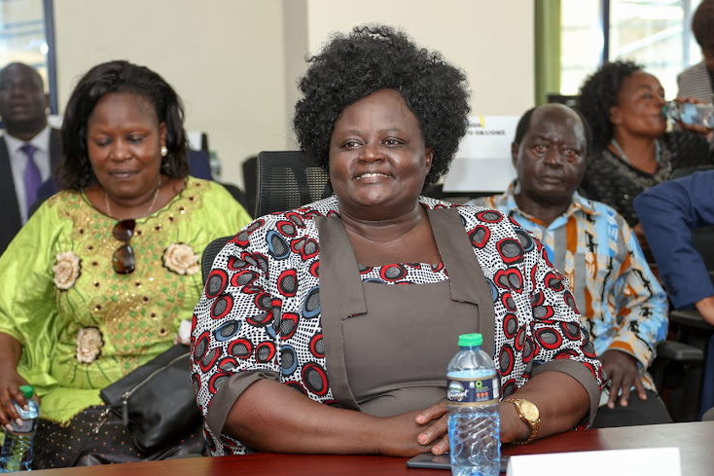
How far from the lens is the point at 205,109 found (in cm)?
1287

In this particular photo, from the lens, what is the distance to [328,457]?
2830 millimetres

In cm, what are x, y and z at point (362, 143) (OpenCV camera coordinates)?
(1, -20, 366)

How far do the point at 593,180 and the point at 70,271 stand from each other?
112 inches

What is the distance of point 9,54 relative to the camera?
12409mm

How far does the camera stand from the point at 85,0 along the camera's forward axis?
1234cm

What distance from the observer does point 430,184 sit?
13.8ft

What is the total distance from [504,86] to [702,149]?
134 cm

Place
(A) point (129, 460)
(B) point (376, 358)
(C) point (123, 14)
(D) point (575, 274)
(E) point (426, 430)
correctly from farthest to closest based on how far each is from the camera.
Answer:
(C) point (123, 14) → (D) point (575, 274) → (A) point (129, 460) → (B) point (376, 358) → (E) point (426, 430)

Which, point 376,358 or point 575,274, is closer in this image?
point 376,358

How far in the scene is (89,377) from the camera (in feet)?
15.7

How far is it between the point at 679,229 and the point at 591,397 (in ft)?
6.37

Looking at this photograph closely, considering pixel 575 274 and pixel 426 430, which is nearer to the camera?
pixel 426 430

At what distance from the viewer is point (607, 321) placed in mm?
5145

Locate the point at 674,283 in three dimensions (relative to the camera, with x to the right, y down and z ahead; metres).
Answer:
(0.95, 0.14, 5.09)

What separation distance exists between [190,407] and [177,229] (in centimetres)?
98

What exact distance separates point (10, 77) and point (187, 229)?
4.40 m

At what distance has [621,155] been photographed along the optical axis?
24.3ft

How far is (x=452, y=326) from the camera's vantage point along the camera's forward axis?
335cm

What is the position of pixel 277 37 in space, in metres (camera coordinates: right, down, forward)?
(-0.62, -1.56, 13.18)

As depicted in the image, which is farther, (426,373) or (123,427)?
(123,427)

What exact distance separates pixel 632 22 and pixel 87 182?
9.40 metres

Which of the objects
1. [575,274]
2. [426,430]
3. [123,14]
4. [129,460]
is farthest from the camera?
[123,14]
